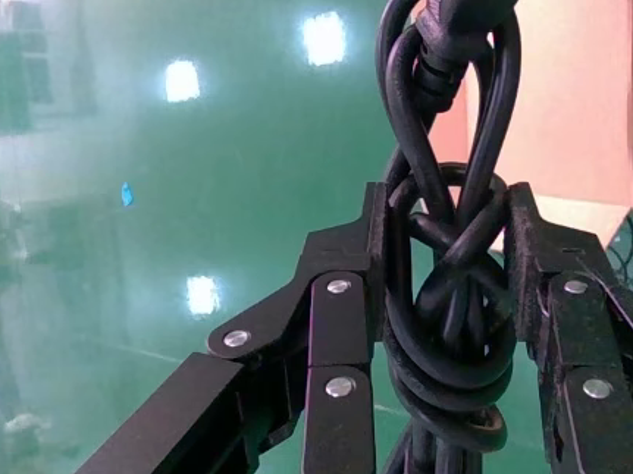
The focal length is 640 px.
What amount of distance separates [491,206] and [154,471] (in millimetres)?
98

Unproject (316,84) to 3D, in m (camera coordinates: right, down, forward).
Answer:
(0.001, -0.156, 0.652)

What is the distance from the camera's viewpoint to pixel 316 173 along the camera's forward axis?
677mm

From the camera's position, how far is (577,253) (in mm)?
130

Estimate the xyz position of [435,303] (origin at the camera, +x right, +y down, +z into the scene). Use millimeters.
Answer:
(29, 16, 155)

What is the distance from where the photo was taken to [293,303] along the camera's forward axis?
12.4cm

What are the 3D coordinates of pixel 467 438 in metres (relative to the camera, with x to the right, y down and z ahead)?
(0.037, 0.049, 0.155)

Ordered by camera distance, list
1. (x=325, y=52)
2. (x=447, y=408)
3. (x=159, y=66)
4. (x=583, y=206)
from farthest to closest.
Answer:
(x=159, y=66)
(x=325, y=52)
(x=583, y=206)
(x=447, y=408)

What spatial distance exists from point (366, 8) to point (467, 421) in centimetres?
49.5

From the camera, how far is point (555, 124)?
0.434 metres

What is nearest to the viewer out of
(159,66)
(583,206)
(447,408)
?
(447,408)

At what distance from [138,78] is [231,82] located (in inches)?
8.86

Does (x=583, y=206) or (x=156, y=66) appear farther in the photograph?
(x=156, y=66)

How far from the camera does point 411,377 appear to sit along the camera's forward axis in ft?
0.512

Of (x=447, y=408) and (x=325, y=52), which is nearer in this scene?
(x=447, y=408)

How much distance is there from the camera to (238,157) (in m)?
0.778

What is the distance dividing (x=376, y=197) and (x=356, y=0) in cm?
47.8

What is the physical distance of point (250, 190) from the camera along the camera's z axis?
2.536 ft

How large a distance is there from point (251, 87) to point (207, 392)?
660 millimetres

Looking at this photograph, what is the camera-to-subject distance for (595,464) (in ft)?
0.265

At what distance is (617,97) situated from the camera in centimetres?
38.5

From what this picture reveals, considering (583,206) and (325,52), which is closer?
(583,206)

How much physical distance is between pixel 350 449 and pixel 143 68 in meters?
0.899
